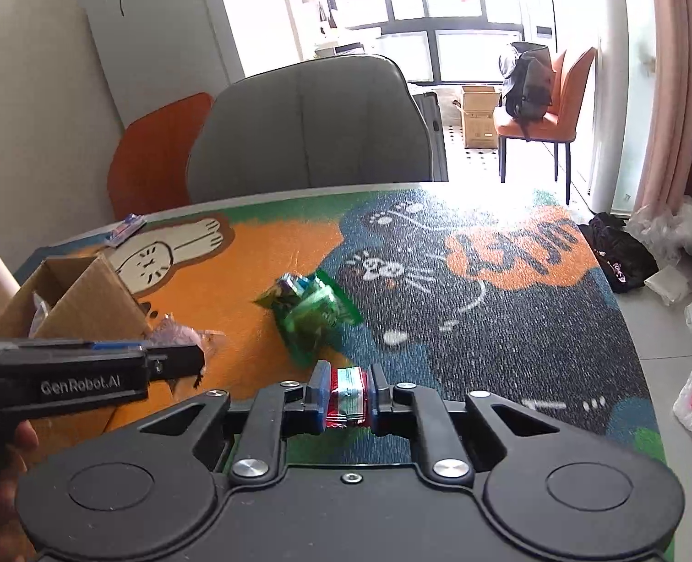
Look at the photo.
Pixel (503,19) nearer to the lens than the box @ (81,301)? no
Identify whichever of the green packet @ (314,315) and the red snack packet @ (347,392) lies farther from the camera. the green packet
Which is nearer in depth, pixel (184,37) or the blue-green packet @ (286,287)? the blue-green packet @ (286,287)
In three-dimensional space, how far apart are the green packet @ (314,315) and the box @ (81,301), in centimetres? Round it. 18 centimetres
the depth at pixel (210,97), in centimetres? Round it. 75 centimetres
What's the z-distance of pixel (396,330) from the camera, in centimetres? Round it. 25 centimetres
